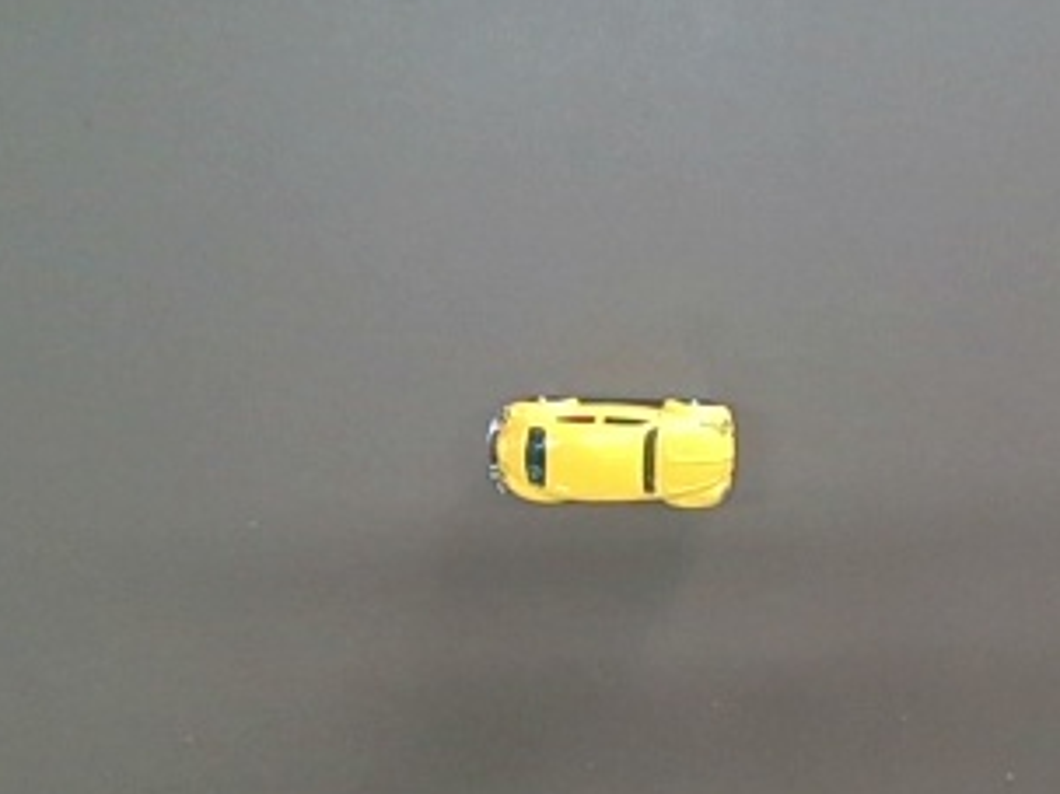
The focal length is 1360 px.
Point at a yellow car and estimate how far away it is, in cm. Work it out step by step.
Pixel: (564, 449)
Opposite edges: (491, 454), (732, 454)
Apparent size = 732 - 491 = 241 px
Real size ~ 10.7 cm
Distance = focal length * real size / apparent size = 1360 * 10.7 / 241 = 60.4 cm
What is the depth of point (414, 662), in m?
0.639
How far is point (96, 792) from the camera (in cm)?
64.4
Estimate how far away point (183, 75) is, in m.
0.588
